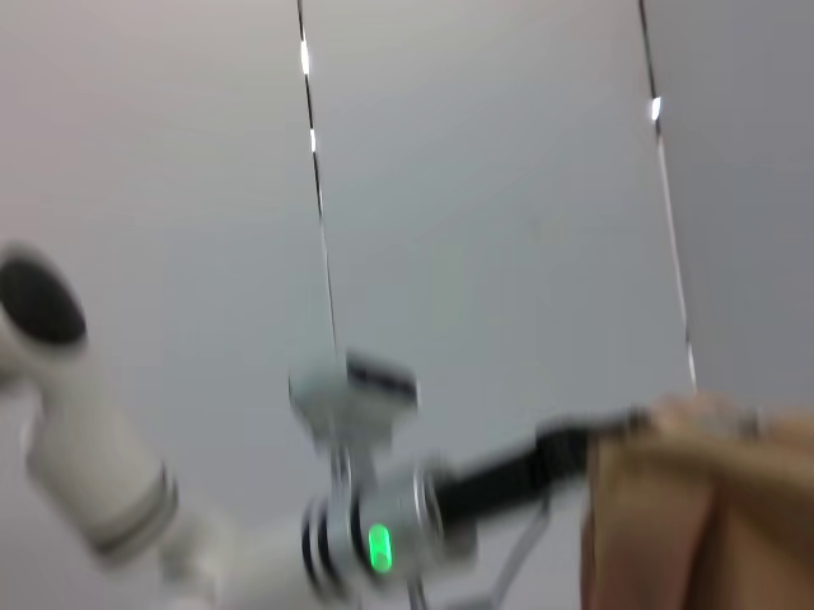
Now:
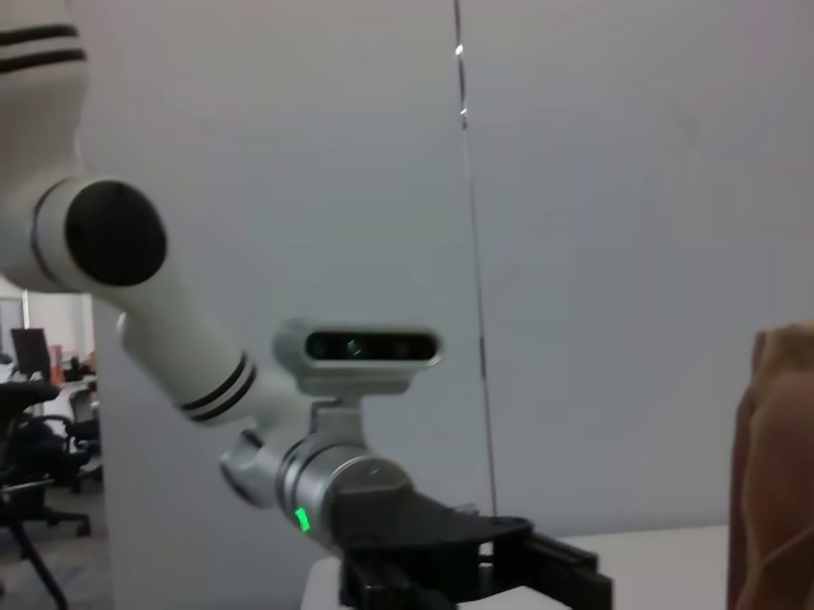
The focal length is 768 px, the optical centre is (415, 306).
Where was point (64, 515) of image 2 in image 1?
out of view
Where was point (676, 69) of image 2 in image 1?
[515, 179]
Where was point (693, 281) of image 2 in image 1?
[544, 376]
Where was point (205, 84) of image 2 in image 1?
[48, 194]
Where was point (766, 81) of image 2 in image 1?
[595, 190]
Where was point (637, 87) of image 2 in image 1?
[481, 195]
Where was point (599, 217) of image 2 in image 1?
[454, 318]
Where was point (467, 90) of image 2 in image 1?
[321, 199]
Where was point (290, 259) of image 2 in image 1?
[140, 371]
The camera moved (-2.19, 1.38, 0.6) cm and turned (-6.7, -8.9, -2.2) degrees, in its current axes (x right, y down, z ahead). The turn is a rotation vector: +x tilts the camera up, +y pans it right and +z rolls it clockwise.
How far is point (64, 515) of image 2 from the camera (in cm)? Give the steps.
Same point in image 1: out of view, so can't triangulate
Depth by eye ≈ 282.6 cm
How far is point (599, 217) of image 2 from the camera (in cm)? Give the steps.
Same point in image 1: (454, 318)
Lens distortion: small
Without the rotation = (454, 318) rotated by (6.7, 8.9, 2.2) degrees = (577, 231)
Disparity in x = 577 - 599 = -22 px
Pixels from centre = 577 - 415 = 162 px
Depth = (focal length · move right - pixels from centre · move ahead) / disparity = (768 · (-2.19) - 162 · 0.6) / (-22) = (-1681.92 - 97.2) / (-22) = -1779.12 / (-22) = 80.9 cm
